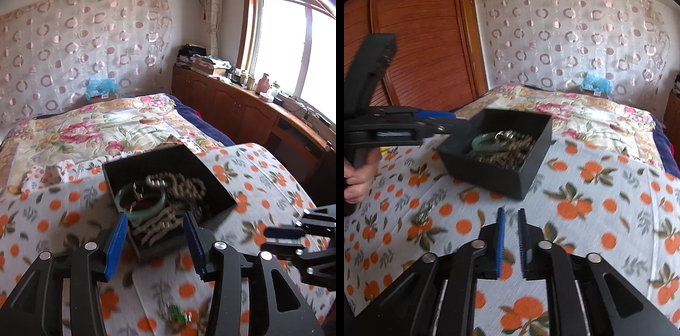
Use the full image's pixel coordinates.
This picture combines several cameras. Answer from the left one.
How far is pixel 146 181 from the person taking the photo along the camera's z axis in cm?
22.2

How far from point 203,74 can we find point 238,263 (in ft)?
6.091

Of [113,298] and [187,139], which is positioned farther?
[187,139]

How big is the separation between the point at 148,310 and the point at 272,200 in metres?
0.282

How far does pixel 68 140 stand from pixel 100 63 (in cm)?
126.2

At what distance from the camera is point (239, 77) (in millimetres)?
1453

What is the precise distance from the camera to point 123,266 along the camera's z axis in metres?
0.155

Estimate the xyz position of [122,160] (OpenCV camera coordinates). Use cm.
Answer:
(-5.9, -1.0, 20.3)

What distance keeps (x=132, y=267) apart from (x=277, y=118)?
133.7cm

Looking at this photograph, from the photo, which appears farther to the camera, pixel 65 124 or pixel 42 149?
pixel 65 124

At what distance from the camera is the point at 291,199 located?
0.883ft

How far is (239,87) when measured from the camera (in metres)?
1.311

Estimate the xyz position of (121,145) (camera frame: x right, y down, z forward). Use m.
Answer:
(-0.233, -0.112, 0.769)

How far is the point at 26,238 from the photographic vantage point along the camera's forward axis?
0.142 m

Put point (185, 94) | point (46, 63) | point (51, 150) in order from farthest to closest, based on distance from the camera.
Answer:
1. point (185, 94)
2. point (46, 63)
3. point (51, 150)

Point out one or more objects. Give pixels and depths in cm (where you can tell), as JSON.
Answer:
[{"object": "green bangle", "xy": [141, 203]}, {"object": "floral bed", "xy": [94, 129], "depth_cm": 88.3}, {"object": "wooden cabinet", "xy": [246, 108], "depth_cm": 122.2}, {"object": "pearl necklace", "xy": [182, 186]}, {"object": "black open box", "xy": [195, 169], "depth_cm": 22.9}, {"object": "gold ring", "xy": [137, 189]}]

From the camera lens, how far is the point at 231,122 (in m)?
1.430

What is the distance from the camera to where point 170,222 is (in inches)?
7.40
